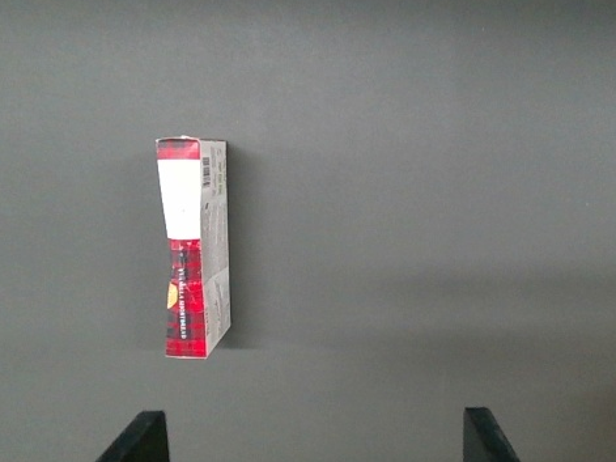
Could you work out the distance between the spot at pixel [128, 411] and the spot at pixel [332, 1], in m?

0.528

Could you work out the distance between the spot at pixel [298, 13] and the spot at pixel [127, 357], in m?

0.409

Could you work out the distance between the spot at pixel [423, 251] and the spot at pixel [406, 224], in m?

0.035

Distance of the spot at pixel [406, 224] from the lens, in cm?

53.0

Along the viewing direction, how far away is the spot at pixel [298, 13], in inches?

19.9

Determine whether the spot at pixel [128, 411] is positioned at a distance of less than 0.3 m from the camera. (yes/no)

no

